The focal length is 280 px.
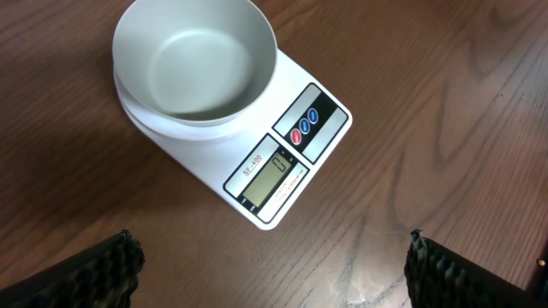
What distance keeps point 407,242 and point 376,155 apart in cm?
9.7

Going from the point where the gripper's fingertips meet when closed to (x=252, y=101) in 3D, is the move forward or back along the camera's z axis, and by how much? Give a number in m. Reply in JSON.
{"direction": "forward", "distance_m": 0.115}

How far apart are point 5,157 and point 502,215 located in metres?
0.509

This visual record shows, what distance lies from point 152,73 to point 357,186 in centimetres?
22.5

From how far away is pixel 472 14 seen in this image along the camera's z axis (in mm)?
383

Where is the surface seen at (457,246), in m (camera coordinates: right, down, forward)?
(0.196, 0.100, 0.298)

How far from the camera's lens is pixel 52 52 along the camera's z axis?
272 millimetres

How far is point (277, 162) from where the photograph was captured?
267 millimetres

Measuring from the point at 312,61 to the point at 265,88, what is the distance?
13.6 cm

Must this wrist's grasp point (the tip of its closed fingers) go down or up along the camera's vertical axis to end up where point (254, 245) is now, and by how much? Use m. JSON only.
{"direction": "down", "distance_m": 0.052}

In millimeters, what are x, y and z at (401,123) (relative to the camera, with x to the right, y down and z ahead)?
(144, -36, 321)

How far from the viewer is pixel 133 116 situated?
0.245 meters

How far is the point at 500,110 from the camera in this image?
352 millimetres

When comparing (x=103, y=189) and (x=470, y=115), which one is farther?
(x=470, y=115)

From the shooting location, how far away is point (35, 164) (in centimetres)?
24.6

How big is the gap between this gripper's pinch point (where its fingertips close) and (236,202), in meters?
0.159

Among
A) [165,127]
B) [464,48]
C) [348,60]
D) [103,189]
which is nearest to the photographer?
[165,127]

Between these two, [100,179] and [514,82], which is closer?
[100,179]

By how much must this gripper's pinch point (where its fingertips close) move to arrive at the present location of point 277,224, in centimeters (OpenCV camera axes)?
(0.2, 3.5, 17.6)

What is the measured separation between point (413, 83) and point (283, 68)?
6.64 inches

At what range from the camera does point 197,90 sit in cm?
24.3

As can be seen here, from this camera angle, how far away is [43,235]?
235 millimetres

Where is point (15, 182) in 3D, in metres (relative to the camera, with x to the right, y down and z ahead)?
(-0.228, 0.025, 0.241)

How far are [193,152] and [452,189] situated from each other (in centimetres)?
28.4

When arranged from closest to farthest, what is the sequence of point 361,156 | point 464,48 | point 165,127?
1. point 165,127
2. point 361,156
3. point 464,48

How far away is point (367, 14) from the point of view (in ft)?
1.152

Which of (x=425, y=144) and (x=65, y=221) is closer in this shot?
(x=65, y=221)
